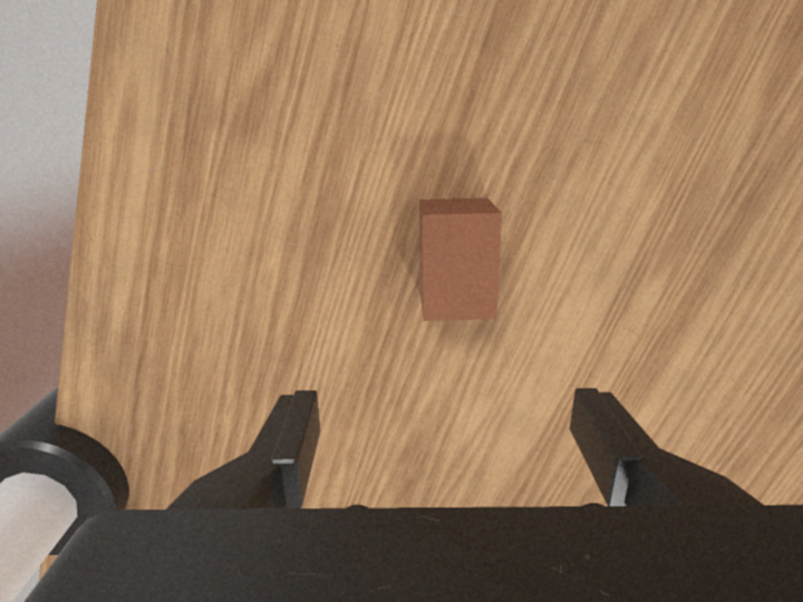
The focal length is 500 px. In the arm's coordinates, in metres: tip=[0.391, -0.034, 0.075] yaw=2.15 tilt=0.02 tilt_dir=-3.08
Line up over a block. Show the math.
Block: at (458, 259)
Spot straight below the gripper: (419, 245)
Gap right in the picture ≈ 0.017 m
Gap up in the picture ≈ 0.003 m
Picture right, in the arm's axes = (cos(yaw), sin(yaw)) = (cos(2.15), sin(2.15)) = (-0.547, 0.837)
Picture up, in the arm's axes = (-sin(yaw), cos(yaw)) = (-0.837, -0.547)
Move = gap right × picture right + gap up × picture up = 0.017 × (-0.547, 0.837) + 0.003 × (-0.837, -0.547) = (-0.012, 0.013) m
Goal = tip + move = (0.391, -0.034) + (-0.012, 0.013) = (0.379, -0.021) m
Length of the move = √((-0.012)² + 0.013²) = 0.018 m
Already lined up (within 0.02 m)? 0.018 < 0.02, so yes
